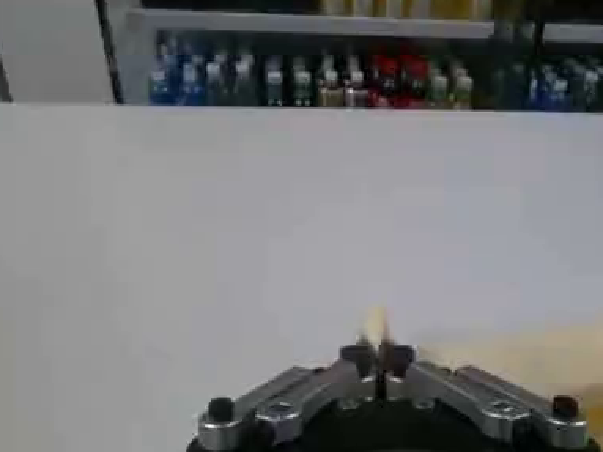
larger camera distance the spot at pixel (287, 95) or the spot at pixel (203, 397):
the spot at pixel (287, 95)
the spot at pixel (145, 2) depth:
4.1 feet
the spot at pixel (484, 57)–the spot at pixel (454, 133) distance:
3.0 feet
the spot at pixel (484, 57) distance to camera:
4.4 feet
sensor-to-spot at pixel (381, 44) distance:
4.7 feet
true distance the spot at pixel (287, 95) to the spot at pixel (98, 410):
3.9 feet
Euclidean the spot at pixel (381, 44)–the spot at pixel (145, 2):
2.0 feet
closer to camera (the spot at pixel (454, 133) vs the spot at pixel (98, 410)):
the spot at pixel (98, 410)
